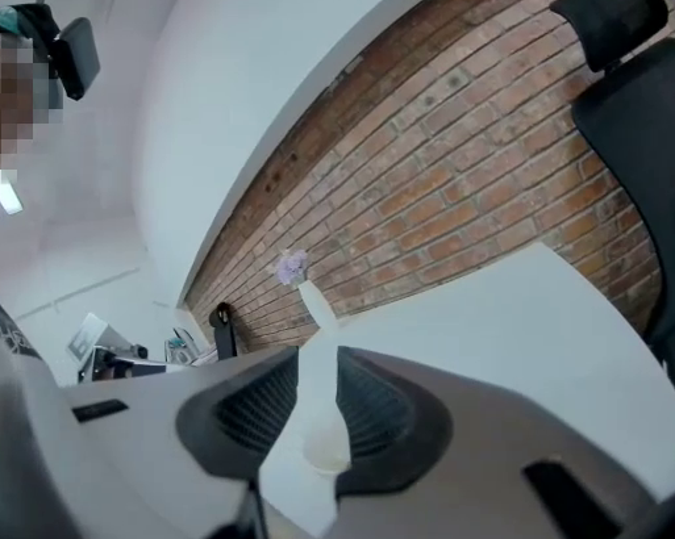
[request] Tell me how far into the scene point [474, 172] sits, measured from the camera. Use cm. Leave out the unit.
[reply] 42.9
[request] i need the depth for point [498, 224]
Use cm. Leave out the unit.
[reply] 44.6
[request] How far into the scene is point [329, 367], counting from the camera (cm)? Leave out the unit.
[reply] 52.4
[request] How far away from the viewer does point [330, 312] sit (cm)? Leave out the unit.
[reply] 71.1
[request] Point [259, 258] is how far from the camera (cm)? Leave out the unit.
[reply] 98.3
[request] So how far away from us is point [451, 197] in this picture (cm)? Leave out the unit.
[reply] 48.0
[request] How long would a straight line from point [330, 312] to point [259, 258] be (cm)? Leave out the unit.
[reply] 51.3
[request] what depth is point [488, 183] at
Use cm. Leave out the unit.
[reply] 42.1
